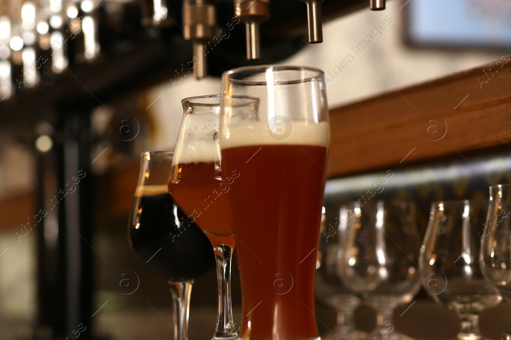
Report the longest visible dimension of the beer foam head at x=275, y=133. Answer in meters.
0.074 m
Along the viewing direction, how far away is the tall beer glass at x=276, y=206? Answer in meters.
0.736 m
